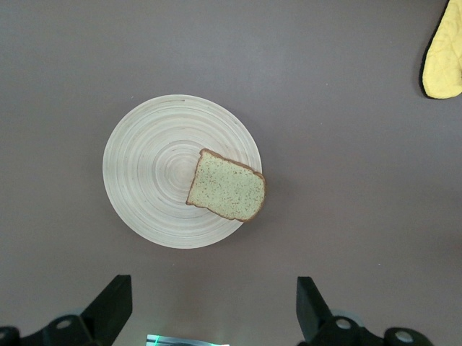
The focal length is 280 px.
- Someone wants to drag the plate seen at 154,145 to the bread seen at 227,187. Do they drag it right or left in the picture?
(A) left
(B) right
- B
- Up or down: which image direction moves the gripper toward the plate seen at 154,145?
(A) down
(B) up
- B
